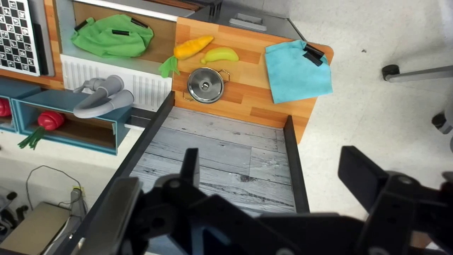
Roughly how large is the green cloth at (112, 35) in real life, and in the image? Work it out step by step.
Real size ≈ 23.9 cm
Endpoints: (71, 37), (153, 34)
Apparent size = √((153 - 71)² + (37 - 34)²) = 82 px
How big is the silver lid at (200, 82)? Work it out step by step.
Real size ≈ 9.9 cm
Endpoints: (189, 77), (222, 93)
Apparent size = √((222 - 189)² + (93 - 77)²) = 37 px
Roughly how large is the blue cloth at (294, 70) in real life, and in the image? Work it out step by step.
Real size ≈ 14.4 cm
Endpoints: (268, 75), (328, 65)
Apparent size = √((328 - 268)² + (75 - 65)²) = 61 px
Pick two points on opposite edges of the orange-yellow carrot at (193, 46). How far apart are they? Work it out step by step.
Real size ≈ 10.9 cm
Endpoints: (174, 55), (213, 37)
Apparent size = √((213 - 174)² + (55 - 37)²) = 43 px
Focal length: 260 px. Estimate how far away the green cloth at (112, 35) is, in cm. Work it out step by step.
Distance = focal length × real size / apparent size = 260 × 23.9 / 82 = 75.8 cm
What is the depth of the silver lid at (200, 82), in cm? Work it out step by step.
Distance = focal length × real size / apparent size = 260 × 9.9 / 37 = 69.6 cm
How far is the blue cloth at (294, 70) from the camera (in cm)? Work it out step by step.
Distance = focal length × real size / apparent size = 260 × 14.4 / 61 = 61.4 cm
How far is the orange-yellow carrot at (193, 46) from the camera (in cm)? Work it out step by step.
Distance = focal length × real size / apparent size = 260 × 10.9 / 43 = 65.9 cm
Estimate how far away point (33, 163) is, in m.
1.752
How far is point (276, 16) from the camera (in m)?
1.088
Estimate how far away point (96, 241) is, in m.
0.077
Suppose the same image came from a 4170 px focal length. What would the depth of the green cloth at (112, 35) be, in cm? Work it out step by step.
Distance = focal length × real size / apparent size = 4170 × 23.9 / 82 = 1215.4 cm
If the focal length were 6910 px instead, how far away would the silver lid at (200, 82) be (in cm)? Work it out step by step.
Distance = focal length × real size / apparent size = 6910 × 9.9 / 37 = 1848.9 cm
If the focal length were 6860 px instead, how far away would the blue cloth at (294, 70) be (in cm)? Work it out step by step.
Distance = focal length × real size / apparent size = 6860 × 14.4 / 61 = 1619.4 cm
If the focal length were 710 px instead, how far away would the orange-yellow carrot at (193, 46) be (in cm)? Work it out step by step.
Distance = focal length × real size / apparent size = 710 × 10.9 / 43 = 180.0 cm
